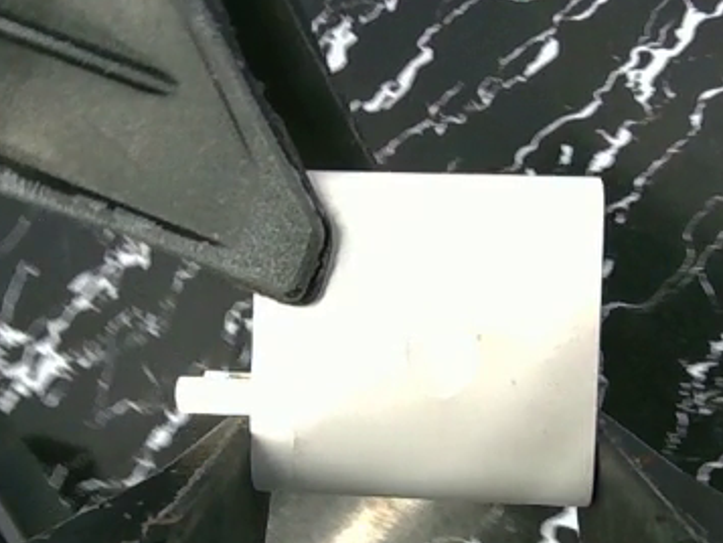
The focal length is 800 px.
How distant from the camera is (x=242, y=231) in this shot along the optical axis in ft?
0.410

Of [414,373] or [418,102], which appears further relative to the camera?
[418,102]

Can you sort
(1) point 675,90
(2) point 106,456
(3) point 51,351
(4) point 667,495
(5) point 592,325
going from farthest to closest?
(3) point 51,351, (2) point 106,456, (1) point 675,90, (5) point 592,325, (4) point 667,495

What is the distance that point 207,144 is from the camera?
12.5 centimetres

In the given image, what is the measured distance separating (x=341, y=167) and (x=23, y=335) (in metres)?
0.392

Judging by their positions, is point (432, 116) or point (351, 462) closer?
point (351, 462)

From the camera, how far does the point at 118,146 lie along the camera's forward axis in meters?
0.130

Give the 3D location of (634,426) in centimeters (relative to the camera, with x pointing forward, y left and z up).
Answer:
(35.5, -12.7, -7.2)

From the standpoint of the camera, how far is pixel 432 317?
123mm

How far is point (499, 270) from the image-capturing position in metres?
0.122

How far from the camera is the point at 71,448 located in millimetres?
452

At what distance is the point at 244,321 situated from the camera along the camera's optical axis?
0.446 m

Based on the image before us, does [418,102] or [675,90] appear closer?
[675,90]

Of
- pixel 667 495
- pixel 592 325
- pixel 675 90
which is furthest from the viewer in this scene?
pixel 675 90

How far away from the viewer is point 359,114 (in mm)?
472

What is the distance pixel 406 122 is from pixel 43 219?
0.788ft

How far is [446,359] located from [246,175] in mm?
42

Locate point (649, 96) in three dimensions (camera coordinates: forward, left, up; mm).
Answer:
(415, -153, 93)

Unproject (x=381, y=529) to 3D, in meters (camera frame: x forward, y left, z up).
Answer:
(0.377, -0.010, -0.125)

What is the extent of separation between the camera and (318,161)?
0.162m

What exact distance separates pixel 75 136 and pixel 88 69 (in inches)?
0.42

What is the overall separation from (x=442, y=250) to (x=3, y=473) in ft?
1.377

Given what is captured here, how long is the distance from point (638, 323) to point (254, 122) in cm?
29.5
